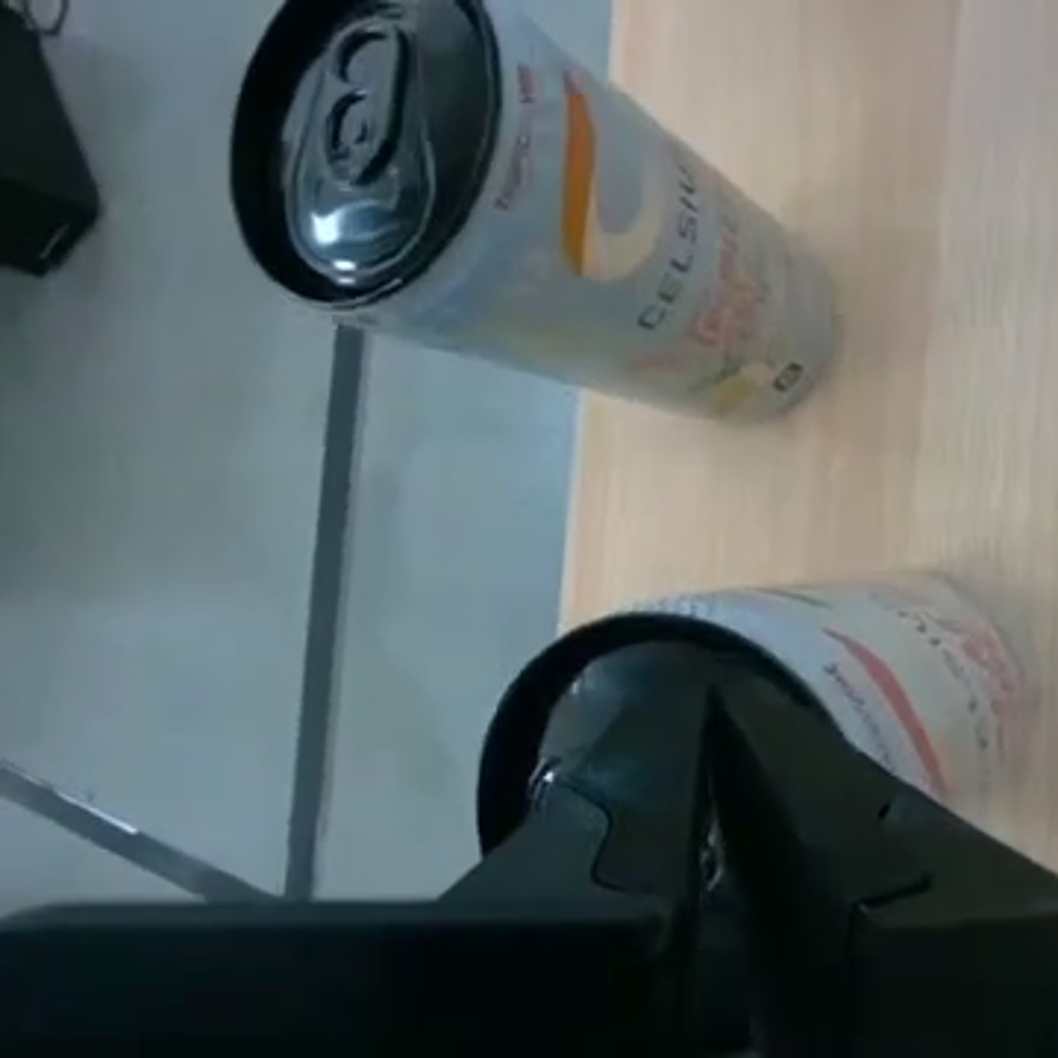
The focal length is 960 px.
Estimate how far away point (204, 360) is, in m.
1.877
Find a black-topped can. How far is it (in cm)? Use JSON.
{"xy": [480, 210], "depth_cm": 13.1}
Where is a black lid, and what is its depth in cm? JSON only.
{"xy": [362, 133], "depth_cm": 13.8}
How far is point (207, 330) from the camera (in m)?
1.871
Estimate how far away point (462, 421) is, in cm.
156.6
